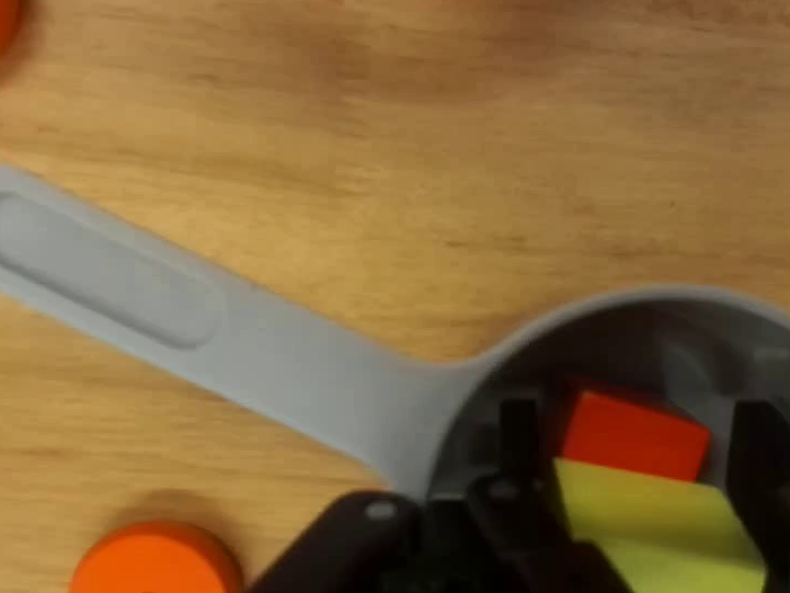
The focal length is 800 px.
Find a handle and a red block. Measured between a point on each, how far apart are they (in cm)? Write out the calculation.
Handle: at (34, 242), depth ≈ 17.8 cm
Red block: at (663, 443), depth ≈ 16.7 cm
Gap in the image plane ≈ 14.4 cm
Depth gap = 17.8 - 16.7 = 1.1 cm
Straight-line distance = sqrt(gap in the image plane^2 + depth gap^2) = sqrt(14.4^2 + 1.1^2) = 14.4 cm
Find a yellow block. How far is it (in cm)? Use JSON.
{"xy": [687, 569], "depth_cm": 13.9}
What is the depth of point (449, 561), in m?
0.12
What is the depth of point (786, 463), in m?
0.14
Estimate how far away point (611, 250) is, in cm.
18.8
